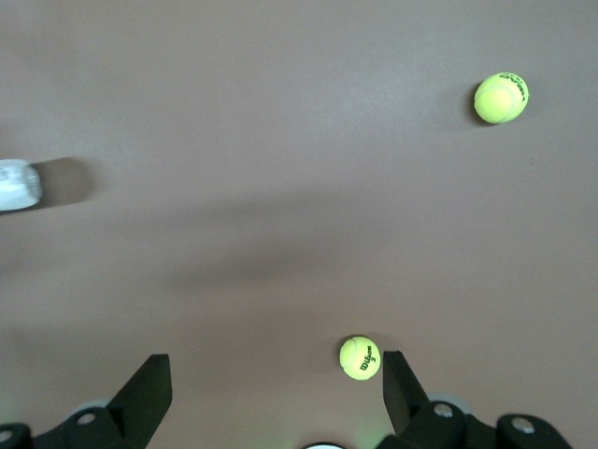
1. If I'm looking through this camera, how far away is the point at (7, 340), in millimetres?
Around 694 mm.
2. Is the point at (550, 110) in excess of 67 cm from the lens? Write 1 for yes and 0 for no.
0
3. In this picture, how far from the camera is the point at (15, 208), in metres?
Around 0.589 m.
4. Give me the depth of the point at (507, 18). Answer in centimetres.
Around 50.2 cm.
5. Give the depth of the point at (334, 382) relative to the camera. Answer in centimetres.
Around 66.2 cm.
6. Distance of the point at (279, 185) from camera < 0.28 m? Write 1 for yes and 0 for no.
0
